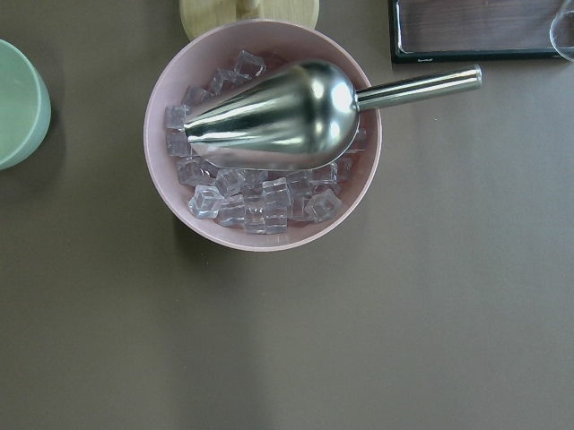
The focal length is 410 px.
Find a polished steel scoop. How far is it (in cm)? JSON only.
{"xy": [291, 120], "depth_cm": 33.6}
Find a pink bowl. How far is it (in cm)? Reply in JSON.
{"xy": [213, 49], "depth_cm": 37.3}
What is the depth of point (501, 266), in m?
0.433
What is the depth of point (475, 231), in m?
0.436
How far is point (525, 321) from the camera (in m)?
0.429
